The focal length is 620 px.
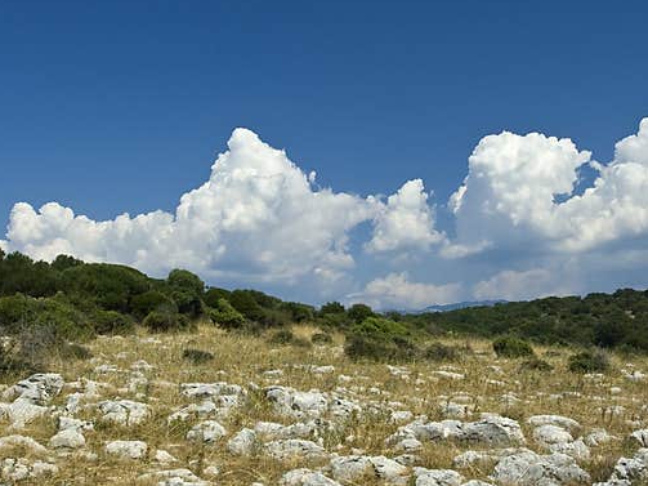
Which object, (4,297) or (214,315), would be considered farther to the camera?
(214,315)

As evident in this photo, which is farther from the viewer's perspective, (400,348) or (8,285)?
(8,285)

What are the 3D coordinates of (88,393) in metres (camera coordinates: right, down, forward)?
(-3.46, 2.24, 9.23)

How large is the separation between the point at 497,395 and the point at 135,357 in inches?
292

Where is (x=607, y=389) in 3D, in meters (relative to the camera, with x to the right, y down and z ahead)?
(5.66, 2.94, 11.95)

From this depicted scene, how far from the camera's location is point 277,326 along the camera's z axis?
23.1 meters

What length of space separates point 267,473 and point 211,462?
0.76 meters

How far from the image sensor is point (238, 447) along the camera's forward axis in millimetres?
7061

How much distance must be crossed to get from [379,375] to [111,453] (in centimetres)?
670

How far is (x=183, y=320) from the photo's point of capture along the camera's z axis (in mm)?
19984

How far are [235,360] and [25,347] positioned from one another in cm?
412

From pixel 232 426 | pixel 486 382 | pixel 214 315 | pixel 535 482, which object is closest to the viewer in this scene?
pixel 535 482

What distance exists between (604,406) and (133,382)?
784 centimetres

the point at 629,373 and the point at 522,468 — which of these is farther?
the point at 629,373

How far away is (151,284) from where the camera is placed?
24714 mm

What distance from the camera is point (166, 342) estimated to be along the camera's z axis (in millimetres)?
16041

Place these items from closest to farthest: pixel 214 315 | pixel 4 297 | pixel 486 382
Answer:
pixel 486 382, pixel 4 297, pixel 214 315

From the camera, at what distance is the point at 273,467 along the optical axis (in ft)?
21.4

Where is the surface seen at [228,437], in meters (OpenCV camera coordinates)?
(-1.14, 2.37, 7.49)

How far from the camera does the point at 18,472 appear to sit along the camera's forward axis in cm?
604

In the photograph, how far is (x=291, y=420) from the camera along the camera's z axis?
328 inches

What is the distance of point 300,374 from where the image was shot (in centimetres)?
1195

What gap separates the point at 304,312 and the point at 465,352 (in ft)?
34.5
